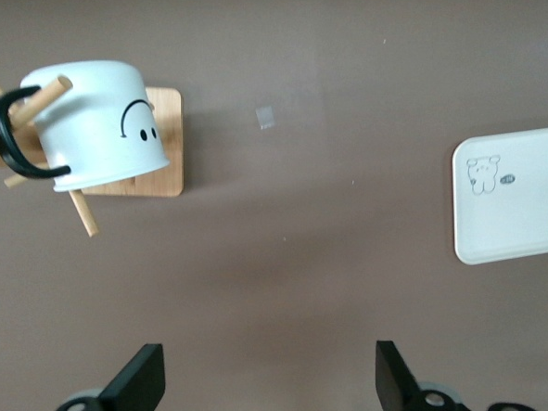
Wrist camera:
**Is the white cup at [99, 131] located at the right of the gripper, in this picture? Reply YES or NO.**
NO

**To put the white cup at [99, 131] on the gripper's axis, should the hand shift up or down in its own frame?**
Up

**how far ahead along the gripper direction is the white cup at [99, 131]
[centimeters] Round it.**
12 centimeters

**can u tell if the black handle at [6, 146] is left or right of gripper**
Left

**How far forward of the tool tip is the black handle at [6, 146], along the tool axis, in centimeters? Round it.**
8 centimeters

